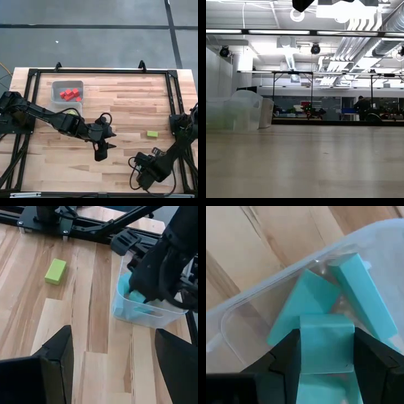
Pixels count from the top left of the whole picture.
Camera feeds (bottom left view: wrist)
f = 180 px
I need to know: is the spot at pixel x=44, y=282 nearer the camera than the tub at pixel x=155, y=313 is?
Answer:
nope
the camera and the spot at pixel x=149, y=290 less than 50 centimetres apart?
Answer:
yep
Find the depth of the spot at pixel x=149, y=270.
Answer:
28.0 centimetres
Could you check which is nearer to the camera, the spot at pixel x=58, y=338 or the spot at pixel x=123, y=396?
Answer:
the spot at pixel x=58, y=338
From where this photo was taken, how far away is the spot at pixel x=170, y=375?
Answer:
8.0 centimetres
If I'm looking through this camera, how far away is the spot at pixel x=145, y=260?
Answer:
28.3 centimetres
